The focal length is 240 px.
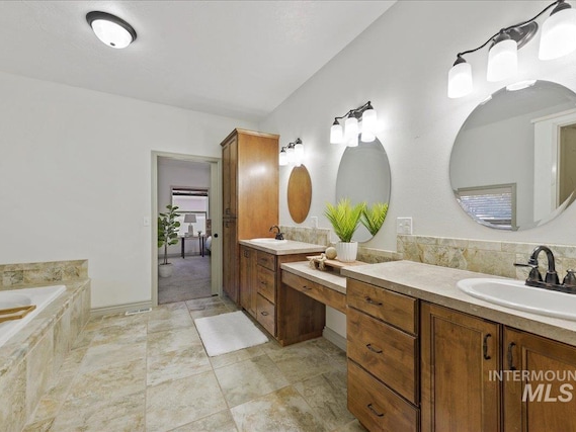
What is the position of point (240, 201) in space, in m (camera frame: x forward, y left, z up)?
(3.14, 0.61, 0.18)

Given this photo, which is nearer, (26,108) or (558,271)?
(558,271)

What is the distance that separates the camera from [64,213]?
2870mm

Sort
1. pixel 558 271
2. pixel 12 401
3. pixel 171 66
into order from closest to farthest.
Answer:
pixel 558 271 < pixel 12 401 < pixel 171 66

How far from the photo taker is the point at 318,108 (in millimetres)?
2643

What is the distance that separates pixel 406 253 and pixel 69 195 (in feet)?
11.9

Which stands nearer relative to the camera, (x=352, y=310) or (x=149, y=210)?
(x=352, y=310)

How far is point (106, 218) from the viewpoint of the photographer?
3069 millimetres

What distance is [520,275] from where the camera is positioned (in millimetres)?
1169

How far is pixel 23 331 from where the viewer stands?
5.20ft

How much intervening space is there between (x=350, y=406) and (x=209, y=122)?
3.71 meters

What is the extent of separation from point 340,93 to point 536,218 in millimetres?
1795

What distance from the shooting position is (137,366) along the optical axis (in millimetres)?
2001

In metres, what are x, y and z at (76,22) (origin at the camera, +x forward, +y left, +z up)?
(1.94, 1.67, 1.52)

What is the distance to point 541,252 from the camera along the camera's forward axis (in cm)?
114

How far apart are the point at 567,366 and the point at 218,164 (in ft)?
12.5

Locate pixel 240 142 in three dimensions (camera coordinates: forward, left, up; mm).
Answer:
(3111, 605, 938)

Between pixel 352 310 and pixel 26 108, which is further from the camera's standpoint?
pixel 26 108

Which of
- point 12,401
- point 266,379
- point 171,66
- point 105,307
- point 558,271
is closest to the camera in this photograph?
point 558,271

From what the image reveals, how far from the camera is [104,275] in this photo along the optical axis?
304cm

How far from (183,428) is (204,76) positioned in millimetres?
3048

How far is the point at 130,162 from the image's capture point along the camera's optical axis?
3188 mm

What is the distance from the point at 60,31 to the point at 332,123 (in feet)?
8.03
